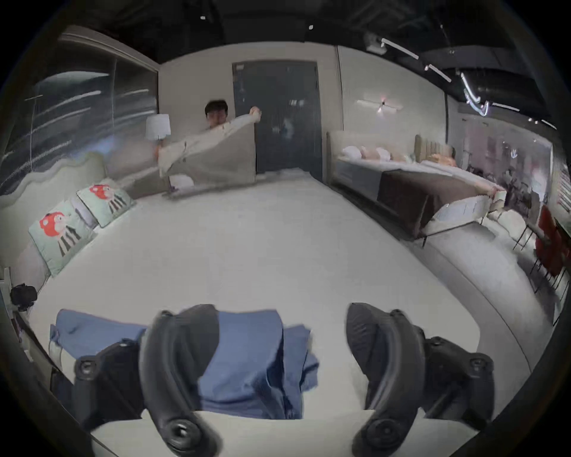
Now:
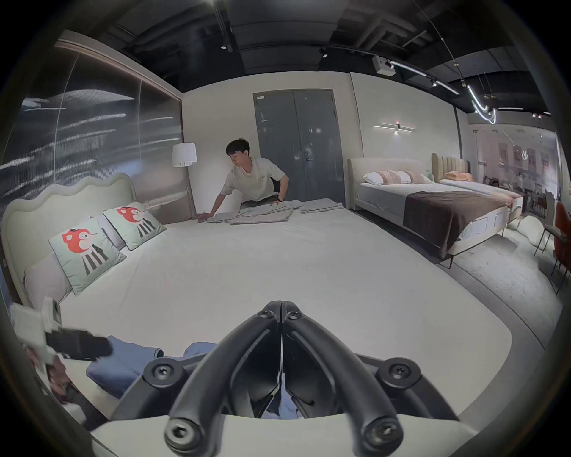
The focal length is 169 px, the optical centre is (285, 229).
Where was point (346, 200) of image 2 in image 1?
[323, 175]
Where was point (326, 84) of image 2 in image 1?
[310, 55]
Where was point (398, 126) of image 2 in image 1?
[383, 103]
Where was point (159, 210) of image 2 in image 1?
[133, 185]
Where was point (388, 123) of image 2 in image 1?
[372, 99]
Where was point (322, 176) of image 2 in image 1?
[299, 148]
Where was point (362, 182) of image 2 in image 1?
[340, 155]
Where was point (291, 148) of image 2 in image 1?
[268, 118]
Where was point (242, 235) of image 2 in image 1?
[204, 205]
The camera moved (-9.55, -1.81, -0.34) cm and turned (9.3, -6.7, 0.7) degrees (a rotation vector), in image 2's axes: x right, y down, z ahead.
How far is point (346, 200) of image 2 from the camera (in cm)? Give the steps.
Match in image 1: (323, 175)
Lens distortion: small
Corrected for the turn = (323, 175) rotated by (-9.3, 6.7, -0.7) degrees = (342, 202)
Disparity in x = 342 - 346 = -4 px, too small to triangulate
Depth ≈ 307.8 cm
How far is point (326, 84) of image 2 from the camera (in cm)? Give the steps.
Match in image 1: (310, 55)
Lens distortion: too large to triangulate
Depth ≈ 231.7 cm
